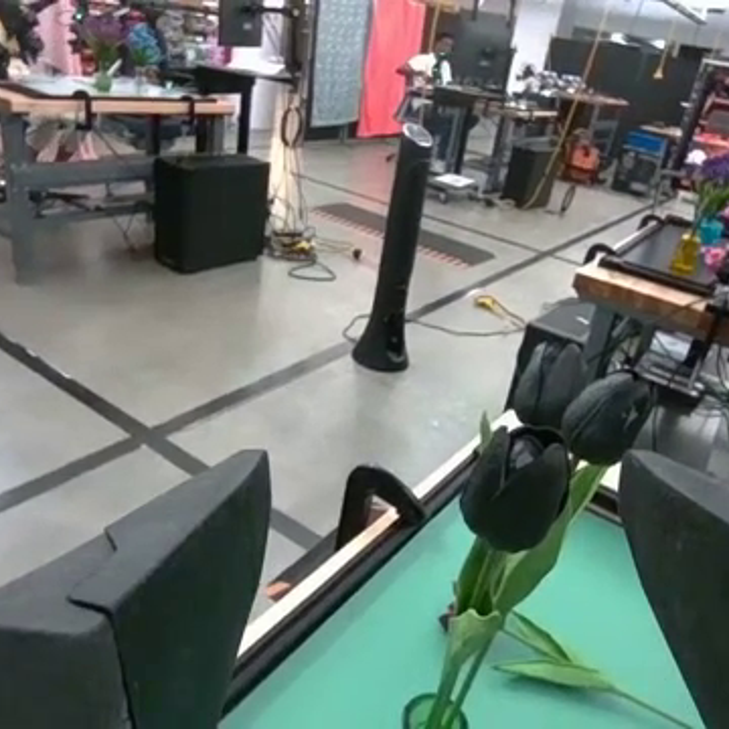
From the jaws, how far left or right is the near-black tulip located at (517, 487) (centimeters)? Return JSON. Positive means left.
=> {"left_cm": -3.1}
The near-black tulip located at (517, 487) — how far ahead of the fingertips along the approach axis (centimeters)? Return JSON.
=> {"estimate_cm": 9.7}
